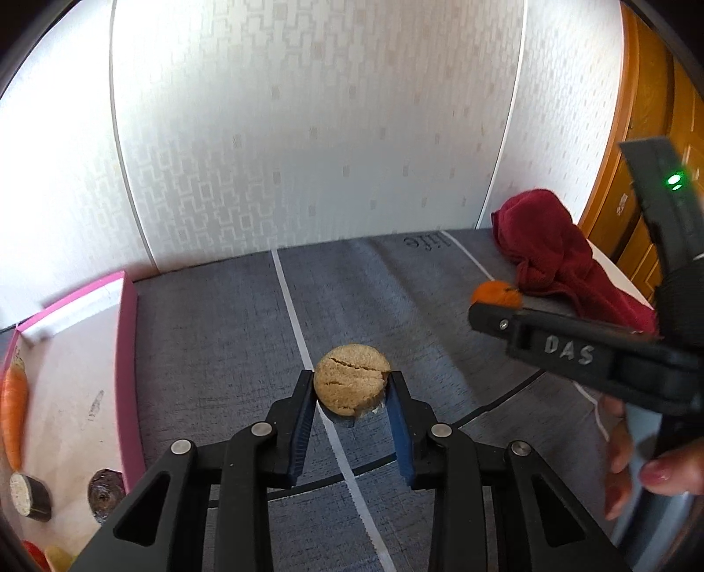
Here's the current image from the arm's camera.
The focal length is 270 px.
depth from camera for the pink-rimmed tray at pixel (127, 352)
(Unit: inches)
5.6 in
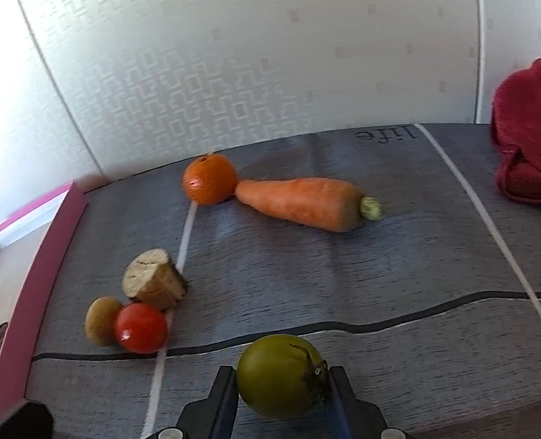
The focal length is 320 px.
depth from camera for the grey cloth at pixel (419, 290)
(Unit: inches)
5.5 in
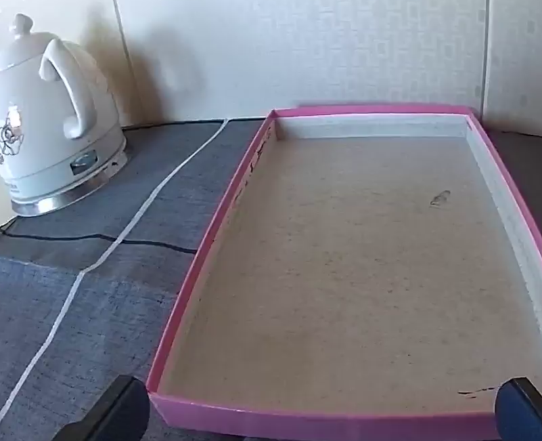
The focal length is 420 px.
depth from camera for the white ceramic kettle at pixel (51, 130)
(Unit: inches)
13.5 in
